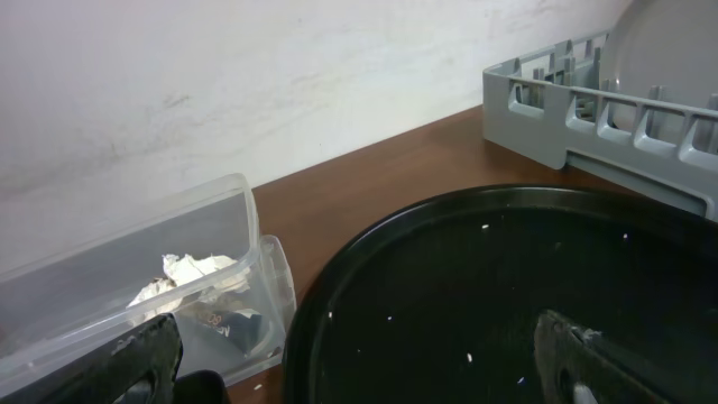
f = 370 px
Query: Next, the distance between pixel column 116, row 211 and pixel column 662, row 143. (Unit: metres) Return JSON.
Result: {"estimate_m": 0.704}
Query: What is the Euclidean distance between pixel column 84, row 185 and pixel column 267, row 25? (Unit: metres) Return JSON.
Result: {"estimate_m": 0.361}
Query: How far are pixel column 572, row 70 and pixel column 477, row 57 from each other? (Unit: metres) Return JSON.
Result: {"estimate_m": 0.161}
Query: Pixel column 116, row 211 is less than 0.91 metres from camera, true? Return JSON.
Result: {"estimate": true}
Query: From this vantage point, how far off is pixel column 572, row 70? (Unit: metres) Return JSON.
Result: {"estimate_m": 0.580}
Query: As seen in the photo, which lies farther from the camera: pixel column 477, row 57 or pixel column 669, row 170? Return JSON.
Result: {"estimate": "pixel column 477, row 57"}
